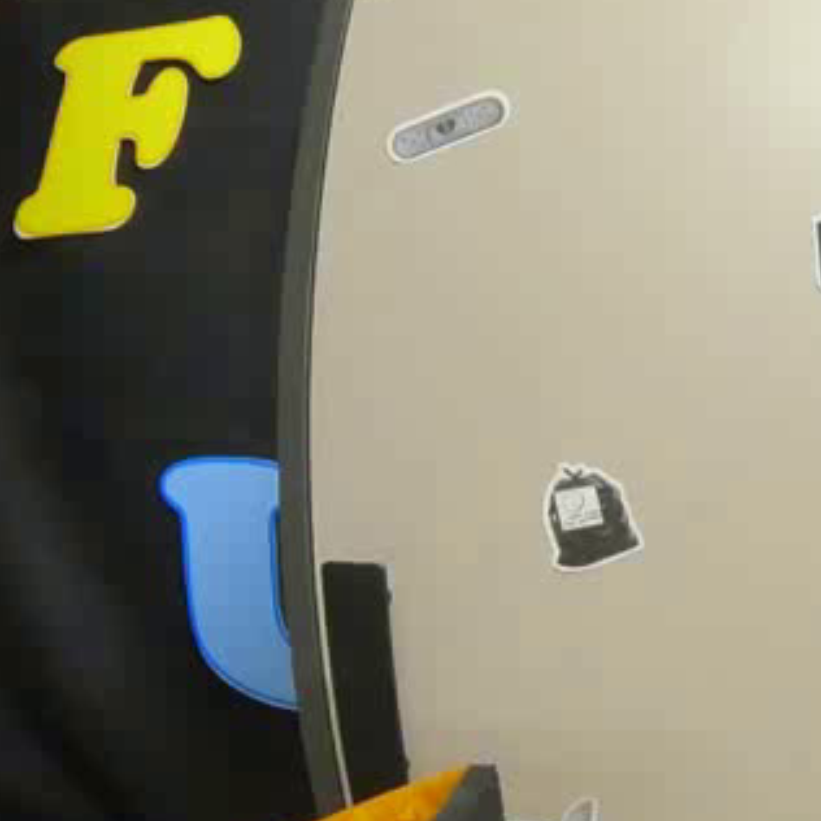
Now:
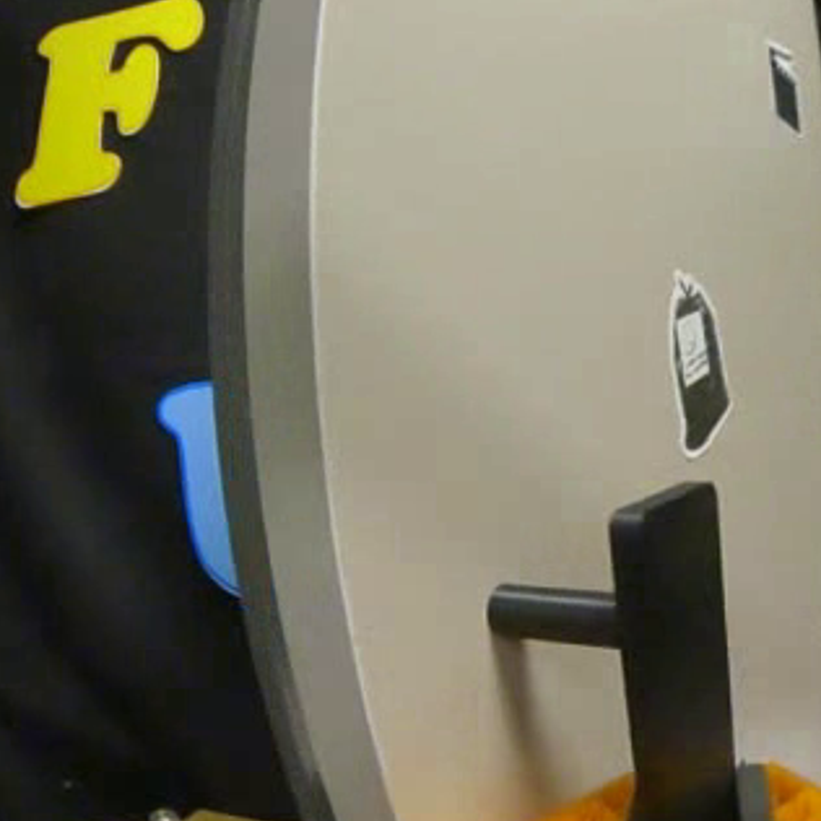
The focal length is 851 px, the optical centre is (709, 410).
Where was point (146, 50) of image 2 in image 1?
[174, 75]
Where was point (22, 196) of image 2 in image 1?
[22, 224]
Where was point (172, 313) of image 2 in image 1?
[179, 375]
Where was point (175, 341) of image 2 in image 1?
[182, 407]
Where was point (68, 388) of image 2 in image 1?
[56, 445]
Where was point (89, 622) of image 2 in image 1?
[77, 701]
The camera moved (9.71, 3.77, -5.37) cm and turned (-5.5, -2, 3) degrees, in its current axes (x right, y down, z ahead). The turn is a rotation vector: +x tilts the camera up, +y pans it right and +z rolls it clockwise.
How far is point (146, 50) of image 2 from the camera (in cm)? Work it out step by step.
Match in image 1: (174, 75)
Lens distortion: too large to triangulate
Depth by eye ≈ 79.1 cm
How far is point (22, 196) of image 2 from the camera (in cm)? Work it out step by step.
Match in image 1: (22, 224)
Lens distortion: too large to triangulate
Depth by eye ≈ 77.0 cm
